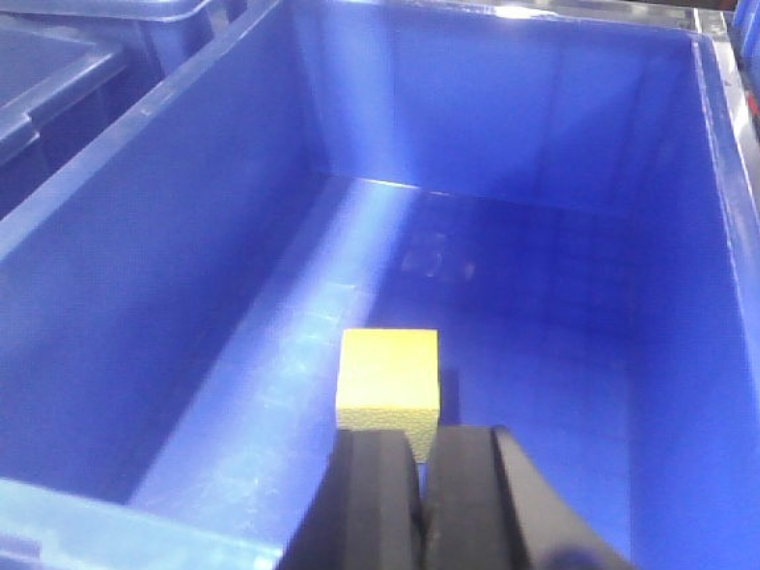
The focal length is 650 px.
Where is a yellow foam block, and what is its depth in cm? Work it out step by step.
Position in the image: (386, 376)
Endpoints: (336, 395), (440, 395)
Span in the image = 440 - 336 = 104 px
Actual span ≈ 5.7 cm
Depth = focal length · actual span / span in the image = 650 · 5.7 / 104 = 35.6 cm
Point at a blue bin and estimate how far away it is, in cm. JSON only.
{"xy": [159, 263], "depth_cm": 39.6}
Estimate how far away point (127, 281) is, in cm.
36.7
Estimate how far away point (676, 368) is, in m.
0.36
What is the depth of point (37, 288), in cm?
30.2
